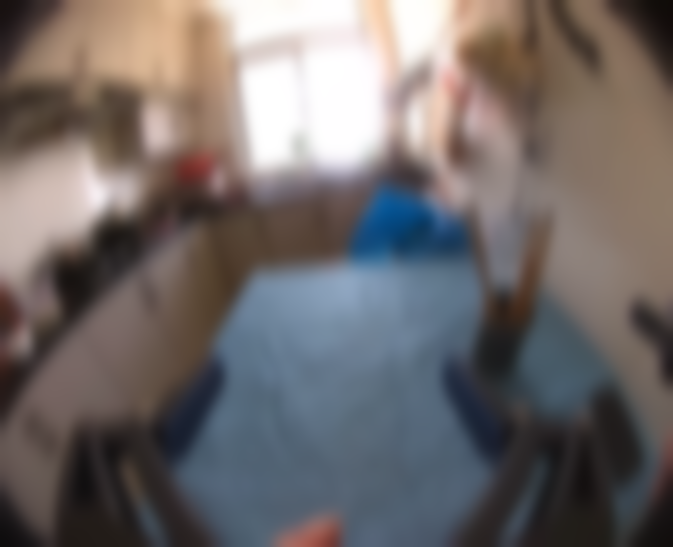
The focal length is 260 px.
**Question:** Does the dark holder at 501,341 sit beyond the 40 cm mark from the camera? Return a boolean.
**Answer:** False

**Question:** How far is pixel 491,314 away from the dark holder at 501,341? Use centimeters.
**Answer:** Approximately 4.2 cm.

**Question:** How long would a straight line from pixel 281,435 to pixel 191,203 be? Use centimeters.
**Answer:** Approximately 159.9 cm.

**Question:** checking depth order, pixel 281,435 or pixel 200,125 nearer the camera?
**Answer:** Pixel 281,435.

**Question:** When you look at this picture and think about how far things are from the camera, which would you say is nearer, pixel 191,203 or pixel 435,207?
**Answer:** Pixel 435,207.

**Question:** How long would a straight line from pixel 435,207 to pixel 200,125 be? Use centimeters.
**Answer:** Approximately 196.5 cm.

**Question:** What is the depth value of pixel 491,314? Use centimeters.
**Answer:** Approximately 29.2 cm.

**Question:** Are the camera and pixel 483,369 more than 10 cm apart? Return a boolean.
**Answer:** True

